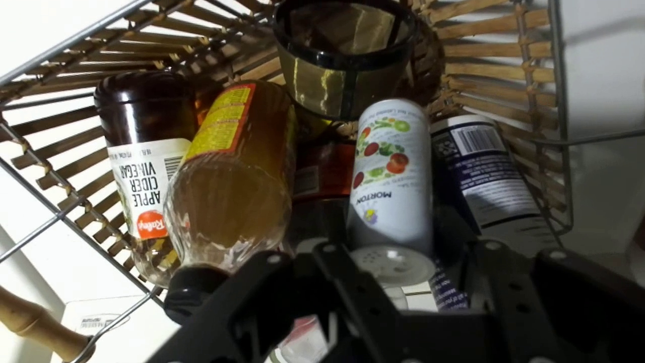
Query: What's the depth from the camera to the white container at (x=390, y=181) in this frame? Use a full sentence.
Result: As far as I can tell, the white container at (x=390, y=181) is 0.167 m from the camera.
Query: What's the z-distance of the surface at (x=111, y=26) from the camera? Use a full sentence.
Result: The depth of the surface at (x=111, y=26) is 0.194 m.
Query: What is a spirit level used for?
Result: It is used to check whether a surface is perfectly horizontal or vertical.
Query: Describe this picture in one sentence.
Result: A black gripper is near a slatted basket that holds several bottles and containers of food.
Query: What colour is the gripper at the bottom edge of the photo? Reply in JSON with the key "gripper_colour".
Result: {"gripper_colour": "black"}
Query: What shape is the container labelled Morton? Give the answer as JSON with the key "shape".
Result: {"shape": "cylinder"}
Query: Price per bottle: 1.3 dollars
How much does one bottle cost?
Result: 1.3 dollars
